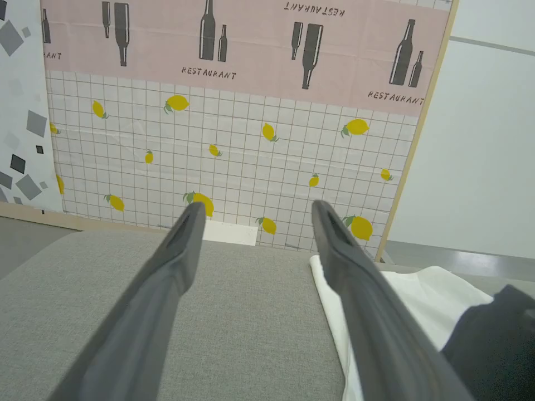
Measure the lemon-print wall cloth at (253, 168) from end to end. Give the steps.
Actual size ≈ 127.4 cm
Edge pixels: (53, 142), (396, 188)
Apparent size = √((396 - 53)² + (188 - 142)²) = 346 px
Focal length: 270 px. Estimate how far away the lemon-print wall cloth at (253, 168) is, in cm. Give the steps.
Depth = focal length × actual size / apparent size = 270 × 127.4 / 346 = 99.4 cm
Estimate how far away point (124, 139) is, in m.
1.000
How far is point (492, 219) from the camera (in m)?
1.125
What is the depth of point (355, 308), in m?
0.082
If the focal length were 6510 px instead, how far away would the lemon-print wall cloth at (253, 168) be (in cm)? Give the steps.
Depth = focal length × actual size / apparent size = 6510 × 127.4 / 346 = 2397.0 cm
